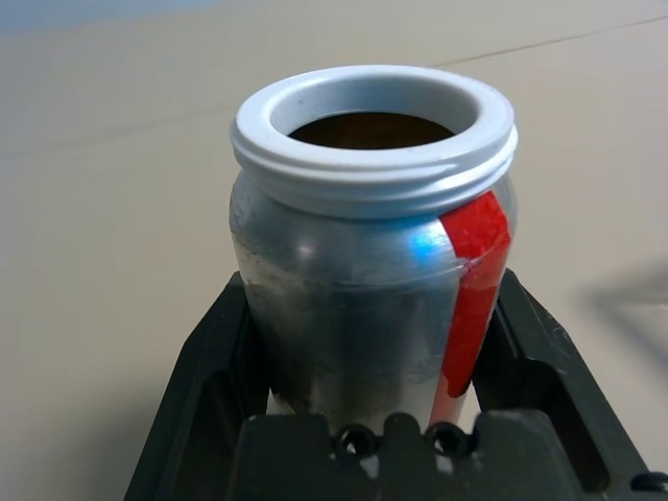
* **depth at the spot at (100, 323):** 194 millimeters
* **larger camera distance the white-necked bottle at (355, 314) or the spot at (123, 327):** The spot at (123, 327)
* **the spot at (278, 288) depth value:** 72 millimeters
* **depth to the spot at (337, 256):** 64 millimeters
* **farther one between the spot at (496, 351) and the spot at (347, 267):** The spot at (496, 351)
* **the spot at (185, 439) z-depth:** 67 millimeters
